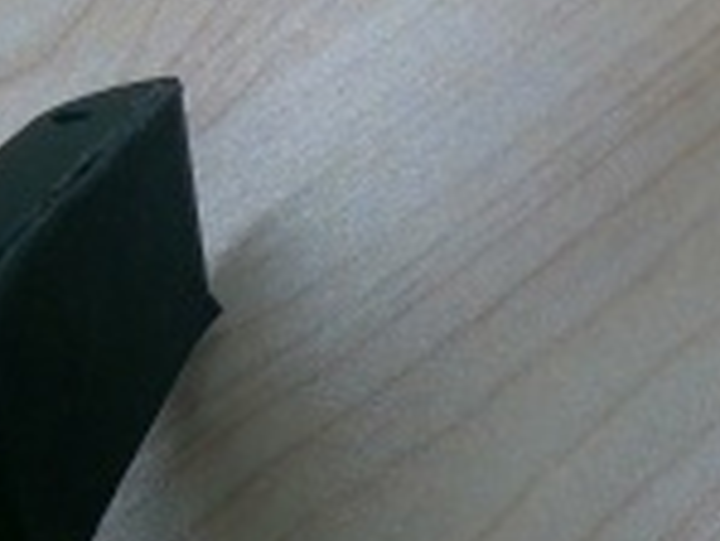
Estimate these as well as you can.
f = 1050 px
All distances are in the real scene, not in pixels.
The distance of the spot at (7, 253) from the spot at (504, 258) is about 0.050 m.
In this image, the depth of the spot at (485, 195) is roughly 0.109 m.
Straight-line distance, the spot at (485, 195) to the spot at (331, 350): 0.022 m.
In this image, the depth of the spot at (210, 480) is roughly 0.104 m.
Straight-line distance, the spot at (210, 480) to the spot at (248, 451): 0.004 m.
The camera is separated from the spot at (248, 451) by 0.105 m.
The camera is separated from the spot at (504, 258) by 0.107 m.
